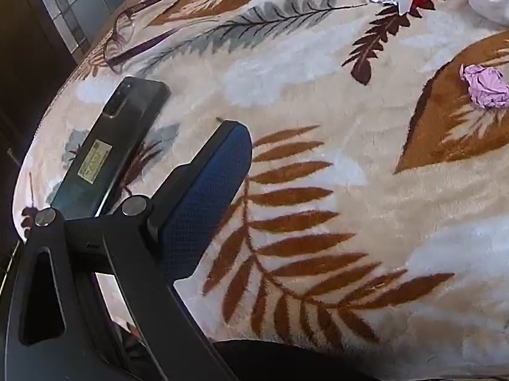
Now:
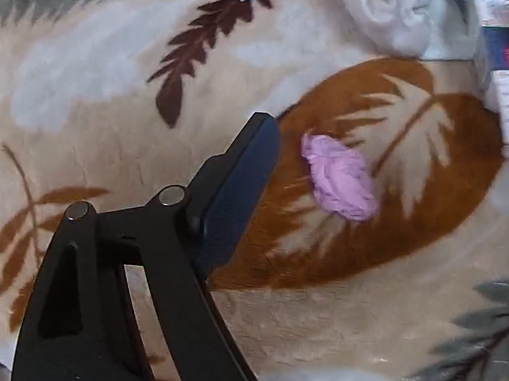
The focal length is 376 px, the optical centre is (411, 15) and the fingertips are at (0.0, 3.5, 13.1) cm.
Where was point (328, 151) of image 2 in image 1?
[477, 69]
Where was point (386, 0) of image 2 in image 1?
out of view
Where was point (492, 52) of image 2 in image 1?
out of view
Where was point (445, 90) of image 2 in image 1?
out of view
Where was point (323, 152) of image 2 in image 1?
[474, 70]
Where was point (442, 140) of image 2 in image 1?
out of view
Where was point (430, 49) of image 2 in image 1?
out of view
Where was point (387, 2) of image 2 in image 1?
out of view
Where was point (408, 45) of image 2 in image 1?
out of view
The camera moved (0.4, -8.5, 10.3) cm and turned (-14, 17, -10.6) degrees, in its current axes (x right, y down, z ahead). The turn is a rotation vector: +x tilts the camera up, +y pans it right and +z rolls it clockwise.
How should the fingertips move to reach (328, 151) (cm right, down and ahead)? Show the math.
Same point in image 1: (477, 69)
Lens distortion: large, but it mostly cancels out here
Without the rotation = (477, 69) rotated by (14, -17, 10.6) degrees = (362, -23)
Shift in y = -23 − 151 = -174 px
Pixels from centre = -23 − 15 = -38 px
Depth = (focal length × move down − pixels from centre × move ahead) ÷ shift = (376 × (-8.5) − (-38) × 10.3) ÷ (-174) = (-3196 − (-391.4)) ÷ (-174) = -2804.6 ÷ (-174) = 16.1 cm
Right of the camera ≈ -3.8 cm
Down from the camera ≈ 6.3 cm
Offset = (right, down, depth) − fingertips = (-3.8, 6.3, 16.1) − (0.0, 3.5, 13.1) = (-3.8, 2.8, 3.0) cm
Would the fingertips close on that exact spot? no
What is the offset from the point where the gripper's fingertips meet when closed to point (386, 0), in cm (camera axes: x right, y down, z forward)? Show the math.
Same point in image 1: out of view, so can't triangulate
Depth ≈ 20.2 cm
Right of the camera = (x − centre x) × depth ÷ focal length = (386 − 411) × 20.2 ÷ 376 = -1.3 cm
Down from the camera = (y − centre y) × depth ÷ focal length = (0 − 15) × 20.2 ÷ 376 = -0.8 cm
Offset = (right, down, depth) − fingertips = (-1.3, -0.8, 20.2) − (0.0, 3.5, 13.1) = (-1.3, -4.3, 7.1) cm
Would the fingertips close on that exact spot? no
